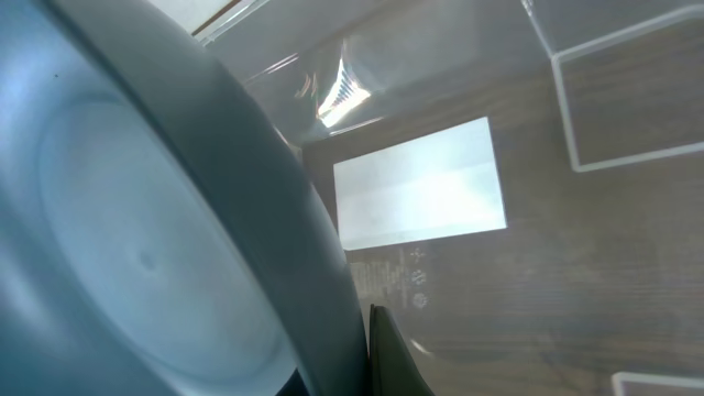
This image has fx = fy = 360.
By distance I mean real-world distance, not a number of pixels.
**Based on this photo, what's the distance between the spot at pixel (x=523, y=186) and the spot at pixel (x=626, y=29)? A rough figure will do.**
10cm.

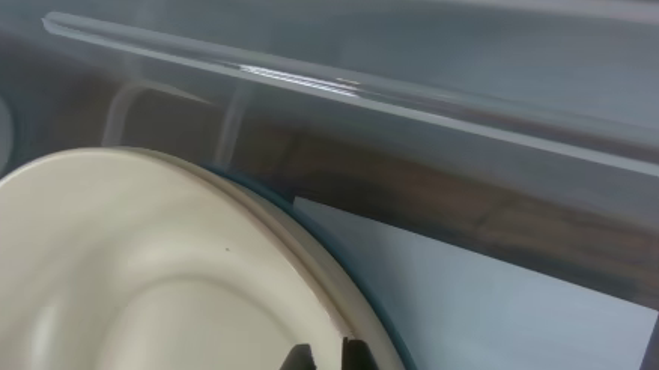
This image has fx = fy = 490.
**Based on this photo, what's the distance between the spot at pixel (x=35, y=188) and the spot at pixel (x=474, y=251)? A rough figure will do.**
15cm.

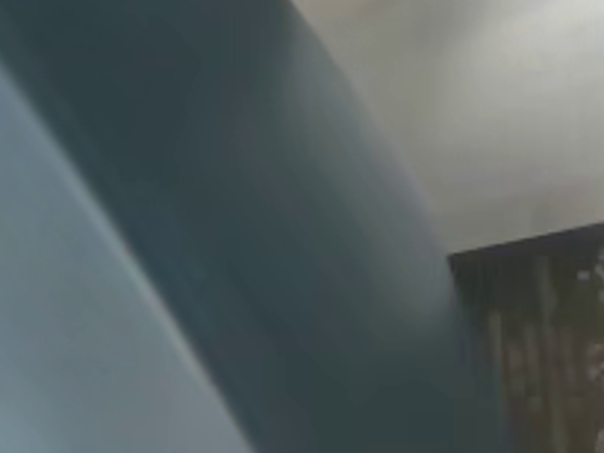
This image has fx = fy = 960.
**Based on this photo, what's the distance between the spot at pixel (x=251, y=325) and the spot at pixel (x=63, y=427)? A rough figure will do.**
7cm.

